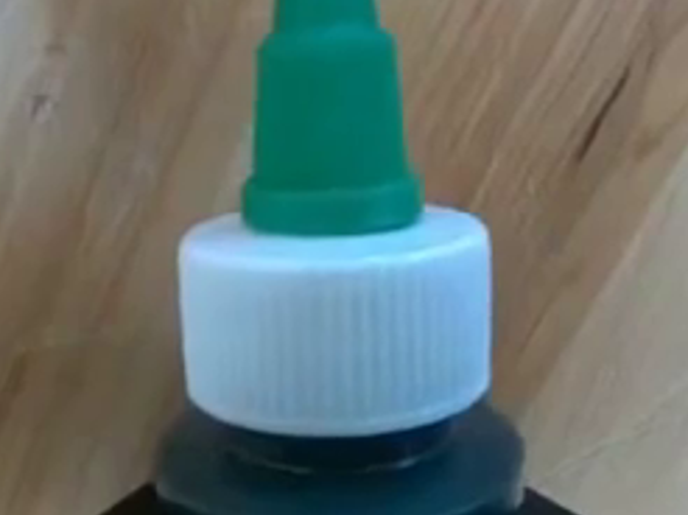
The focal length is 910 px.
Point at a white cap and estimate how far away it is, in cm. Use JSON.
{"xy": [337, 320], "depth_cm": 7.0}
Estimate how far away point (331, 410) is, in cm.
7.2
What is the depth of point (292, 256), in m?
0.069
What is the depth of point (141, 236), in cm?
9.1
